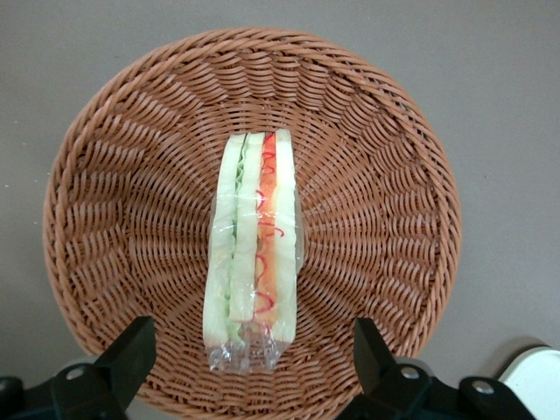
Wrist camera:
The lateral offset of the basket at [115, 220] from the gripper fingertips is 12.1 centimetres left.
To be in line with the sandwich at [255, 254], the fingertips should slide 0.3 centimetres left.
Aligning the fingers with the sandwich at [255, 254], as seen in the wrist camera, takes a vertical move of 2.6 centimetres up.
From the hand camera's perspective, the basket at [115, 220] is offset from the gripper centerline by 3.0 centimetres up.
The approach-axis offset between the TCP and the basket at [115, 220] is 11.5 centimetres.
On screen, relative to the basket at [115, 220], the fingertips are lower.
